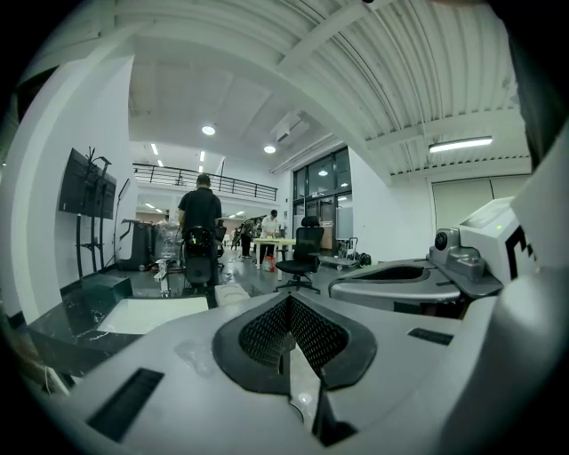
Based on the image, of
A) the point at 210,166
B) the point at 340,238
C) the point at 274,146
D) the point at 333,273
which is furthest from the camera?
the point at 210,166

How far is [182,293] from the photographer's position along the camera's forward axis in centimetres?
56.0

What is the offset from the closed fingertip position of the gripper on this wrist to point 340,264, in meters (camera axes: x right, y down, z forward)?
(1.356, 0.896, 3.094)

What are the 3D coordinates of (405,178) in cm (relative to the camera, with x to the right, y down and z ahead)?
(319.1, -131.6, 279.6)

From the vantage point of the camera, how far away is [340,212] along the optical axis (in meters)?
4.745

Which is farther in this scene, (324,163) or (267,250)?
(324,163)

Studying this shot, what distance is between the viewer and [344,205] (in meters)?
4.655

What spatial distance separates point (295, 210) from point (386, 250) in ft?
13.895

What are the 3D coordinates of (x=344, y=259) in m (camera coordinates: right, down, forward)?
(1.699, 0.951, 3.741)

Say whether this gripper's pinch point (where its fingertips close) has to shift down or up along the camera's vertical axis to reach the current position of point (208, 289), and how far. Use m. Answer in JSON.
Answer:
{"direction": "down", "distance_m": 0.298}

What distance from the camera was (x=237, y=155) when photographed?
18.677ft

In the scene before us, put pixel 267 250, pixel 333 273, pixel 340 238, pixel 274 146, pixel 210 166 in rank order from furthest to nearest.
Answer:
pixel 210 166 → pixel 274 146 → pixel 340 238 → pixel 267 250 → pixel 333 273

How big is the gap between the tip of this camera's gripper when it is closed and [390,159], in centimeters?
355.4

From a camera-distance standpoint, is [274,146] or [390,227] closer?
[390,227]

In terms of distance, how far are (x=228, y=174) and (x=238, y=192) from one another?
1048 mm

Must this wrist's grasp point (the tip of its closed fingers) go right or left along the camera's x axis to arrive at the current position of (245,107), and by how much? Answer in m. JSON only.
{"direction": "left", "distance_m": 1.456}

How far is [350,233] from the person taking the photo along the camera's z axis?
442.7cm

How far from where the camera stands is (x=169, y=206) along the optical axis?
425.0cm

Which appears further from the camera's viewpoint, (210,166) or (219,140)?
(210,166)

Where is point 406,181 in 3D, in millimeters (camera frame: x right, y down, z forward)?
(3203, -1216, 2792)

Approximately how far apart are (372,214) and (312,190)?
9.364 ft

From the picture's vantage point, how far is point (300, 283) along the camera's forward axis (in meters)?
1.910

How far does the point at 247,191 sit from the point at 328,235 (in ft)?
14.177

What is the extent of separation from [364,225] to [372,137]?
259.0 cm

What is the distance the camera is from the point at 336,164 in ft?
15.910

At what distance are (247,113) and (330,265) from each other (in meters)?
5.956

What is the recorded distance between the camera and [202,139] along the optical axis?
185.28 inches
